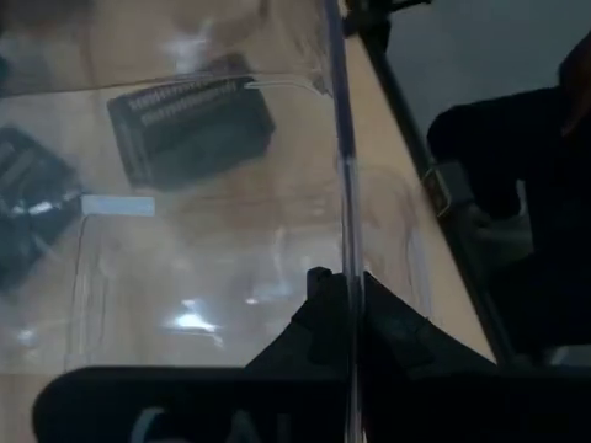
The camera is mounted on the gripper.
Measure the straight-line distance from the spot at pixel (573, 123) to the spot at pixel (62, 353). (Unit: cm)
About 80.6 cm
Give me the direct distance from the spot at pixel (399, 116) to the spot at pixel (57, 183). (Unit: cm)
About 35.8 cm
What depth would a depth sensor at the camera report for the spot at pixel (573, 123) (cm)?
About 66.9 cm
Which has the larger depth value, the spot at pixel (124, 343) or the spot at pixel (408, 256)?
The spot at pixel (408, 256)
Let me know the depth of the spot at pixel (62, 353). (Unit: cm)
About 33.4 cm
